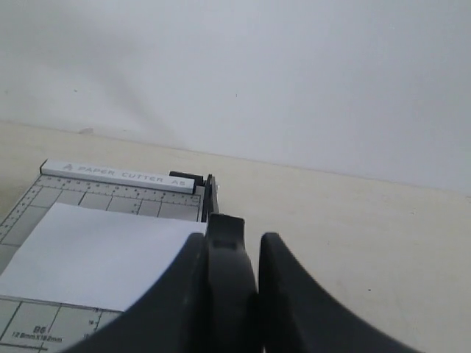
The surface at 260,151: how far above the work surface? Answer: 2.4cm
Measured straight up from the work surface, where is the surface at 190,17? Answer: 20.4cm
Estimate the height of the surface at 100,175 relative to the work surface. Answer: 4.7cm
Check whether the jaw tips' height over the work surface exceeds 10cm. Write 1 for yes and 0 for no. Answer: 1
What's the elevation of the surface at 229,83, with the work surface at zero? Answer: 12.5cm
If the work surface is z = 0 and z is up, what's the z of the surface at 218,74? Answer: 13.6cm
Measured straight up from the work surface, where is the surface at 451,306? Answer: 0.0cm
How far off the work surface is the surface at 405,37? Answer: 22.2cm
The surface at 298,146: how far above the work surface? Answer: 4.4cm
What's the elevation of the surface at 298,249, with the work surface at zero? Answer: 0.0cm
